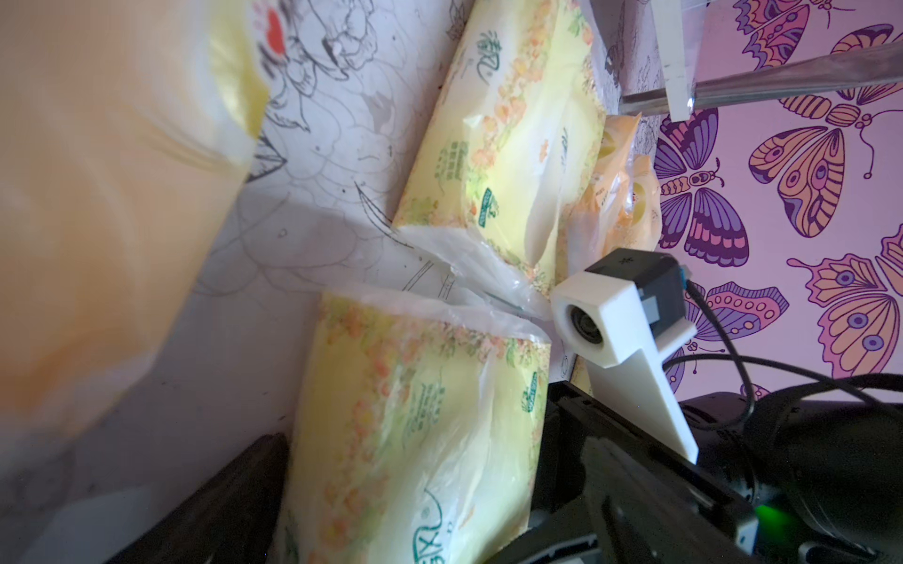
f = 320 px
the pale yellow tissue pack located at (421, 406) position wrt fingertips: 0.2 in to the left / 0.8 in up / 0.0 in back
